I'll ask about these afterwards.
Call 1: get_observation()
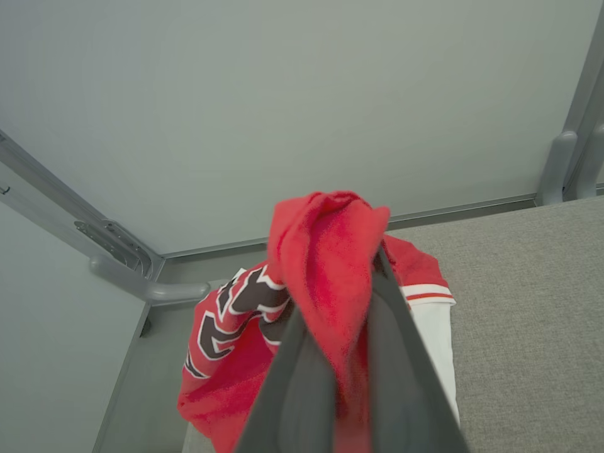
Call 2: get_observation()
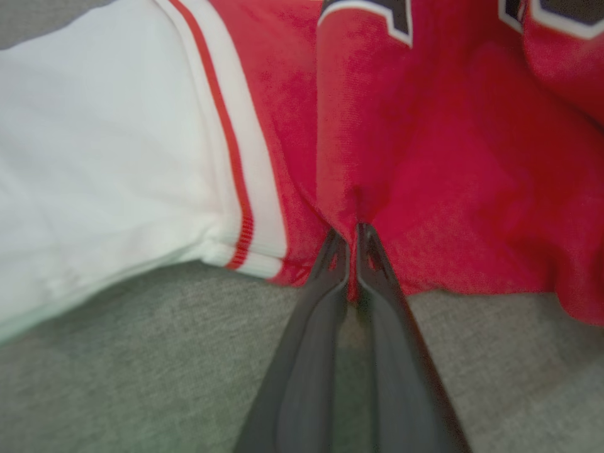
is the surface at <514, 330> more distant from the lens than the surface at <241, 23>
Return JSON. {"estimate": false}
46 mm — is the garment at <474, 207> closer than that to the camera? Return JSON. {"estimate": false}
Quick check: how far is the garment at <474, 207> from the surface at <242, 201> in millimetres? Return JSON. {"estimate_mm": 78}
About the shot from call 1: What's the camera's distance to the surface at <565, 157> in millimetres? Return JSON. {"estimate_mm": 502}
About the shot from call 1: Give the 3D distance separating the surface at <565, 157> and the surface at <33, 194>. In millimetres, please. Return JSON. {"estimate_mm": 1003}
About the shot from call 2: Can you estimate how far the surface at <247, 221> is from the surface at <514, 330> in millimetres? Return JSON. {"estimate_mm": 89}
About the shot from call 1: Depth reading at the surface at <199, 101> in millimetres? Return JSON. {"estimate_mm": 507}
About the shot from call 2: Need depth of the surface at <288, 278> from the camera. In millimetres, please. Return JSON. {"estimate_mm": 90}
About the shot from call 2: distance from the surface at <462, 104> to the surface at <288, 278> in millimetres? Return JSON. {"estimate_mm": 94}
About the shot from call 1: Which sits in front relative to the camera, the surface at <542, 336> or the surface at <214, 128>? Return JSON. {"estimate": "surface at <542, 336>"}
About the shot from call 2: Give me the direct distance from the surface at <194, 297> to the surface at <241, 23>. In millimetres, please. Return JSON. {"estimate_mm": 114}
